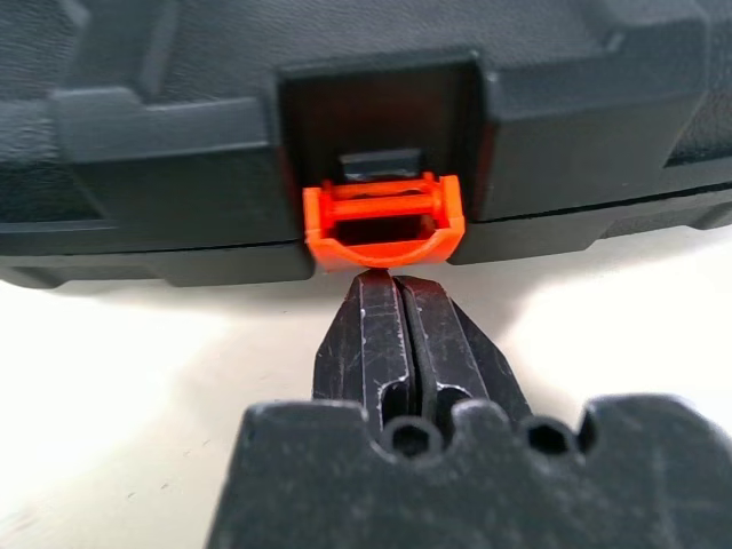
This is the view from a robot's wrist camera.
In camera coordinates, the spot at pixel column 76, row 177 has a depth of 7.9 centimetres.
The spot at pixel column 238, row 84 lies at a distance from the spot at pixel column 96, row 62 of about 2.6 centimetres.
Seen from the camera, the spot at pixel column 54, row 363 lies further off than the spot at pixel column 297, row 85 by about 4.4 centimetres.
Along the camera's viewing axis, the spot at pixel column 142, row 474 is 10.4 centimetres out.
